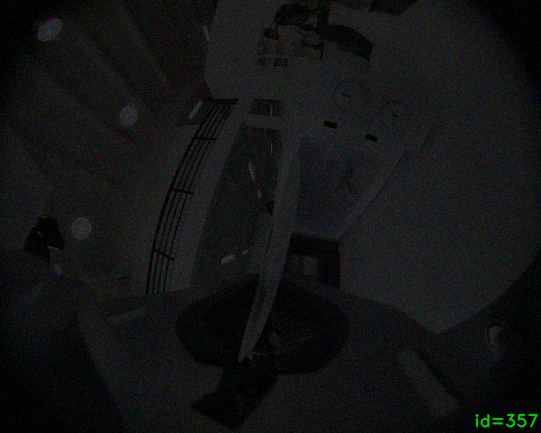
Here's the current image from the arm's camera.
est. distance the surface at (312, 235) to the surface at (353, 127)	32.8 cm
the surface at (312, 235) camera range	42.2 cm
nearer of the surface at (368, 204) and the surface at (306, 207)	the surface at (368, 204)
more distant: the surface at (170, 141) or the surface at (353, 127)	the surface at (170, 141)
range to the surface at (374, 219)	27.9 cm
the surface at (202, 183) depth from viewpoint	253.3 cm
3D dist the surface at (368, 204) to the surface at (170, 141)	459.1 cm
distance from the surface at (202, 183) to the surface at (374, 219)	290.4 cm
